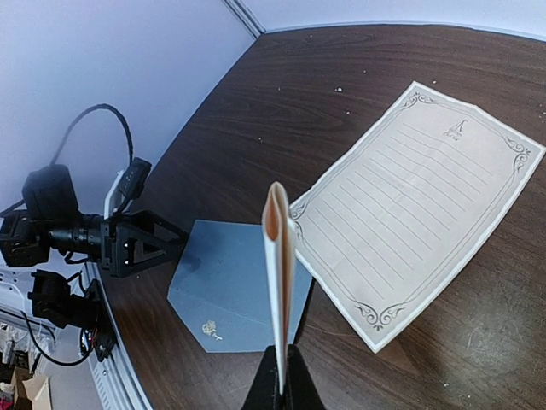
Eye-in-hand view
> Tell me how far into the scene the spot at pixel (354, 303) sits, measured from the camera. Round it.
about 25 cm
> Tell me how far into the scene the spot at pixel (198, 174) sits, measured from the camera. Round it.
about 49 cm
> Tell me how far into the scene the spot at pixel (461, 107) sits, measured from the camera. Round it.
about 27 cm
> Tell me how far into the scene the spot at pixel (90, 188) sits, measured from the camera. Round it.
about 57 cm
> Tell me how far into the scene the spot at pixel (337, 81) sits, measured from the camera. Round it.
about 41 cm
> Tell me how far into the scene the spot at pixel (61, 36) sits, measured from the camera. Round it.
about 42 cm
